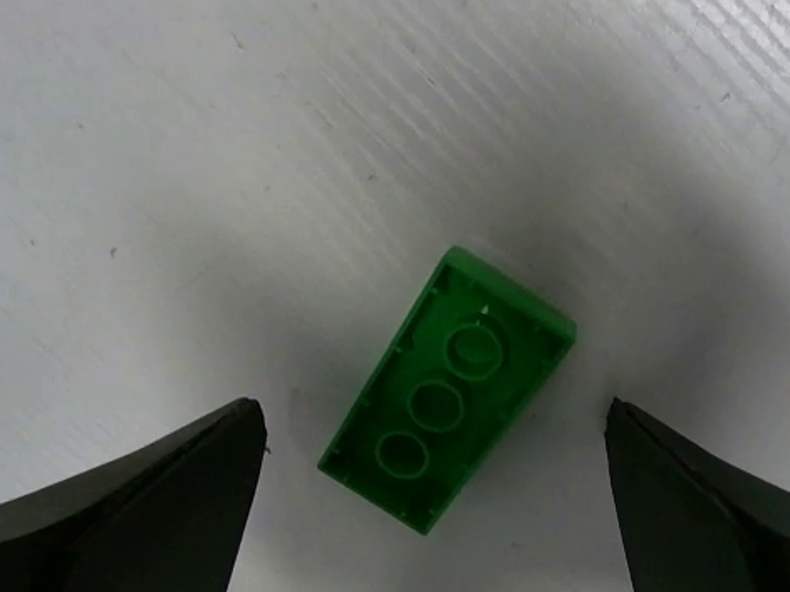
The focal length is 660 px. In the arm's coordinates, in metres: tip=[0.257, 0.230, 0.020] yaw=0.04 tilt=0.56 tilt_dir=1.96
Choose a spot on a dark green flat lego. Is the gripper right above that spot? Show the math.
Dark green flat lego: at (448, 389)
Spot straight below the gripper: (434, 416)
Gap right in the image ~ 0.004 m
Gap up in the image ~ 0.008 m
Image right, in the arm's axes = (cos(yaw), sin(yaw)) = (cos(0.04), sin(0.04)) = (0.999, 0.040)
Image up, in the arm's axes = (-sin(yaw), cos(yaw)) = (-0.040, 0.999)
Move = gap right * image right + gap up * image up = 0.004 * (0.999, 0.040) + 0.008 * (-0.040, 0.999) = (0.004, 0.008) m
Goal = tip + move = (0.257, 0.230) + (0.004, 0.008) = (0.261, 0.238) m
Length of the move = sqrt(0.004**2 + 0.008**2) = 0.009 m
Lined up (within 0.02 m)? 0.009 < 0.02, so yes
